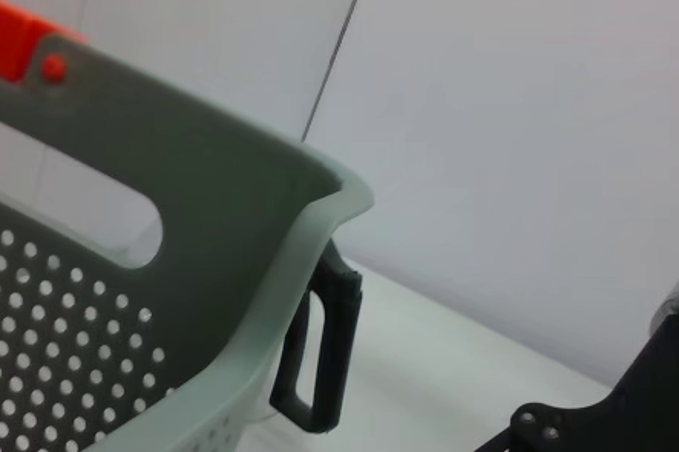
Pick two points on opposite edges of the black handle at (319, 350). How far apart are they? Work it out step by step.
True size ≈ 9.4 cm
Opposite edges: (300, 427), (342, 259)
Apparent size = √((342 - 300)² + (427 - 259)²) = 173 px
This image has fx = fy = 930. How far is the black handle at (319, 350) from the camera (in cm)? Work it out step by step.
Depth = focal length · true size / apparent size = 930 · 9.4 / 173 = 50.5 cm
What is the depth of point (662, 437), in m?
0.348
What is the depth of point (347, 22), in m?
0.838
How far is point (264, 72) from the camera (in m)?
0.780
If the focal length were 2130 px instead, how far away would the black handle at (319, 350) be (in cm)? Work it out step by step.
Depth = focal length · true size / apparent size = 2130 · 9.4 / 173 = 115.7 cm
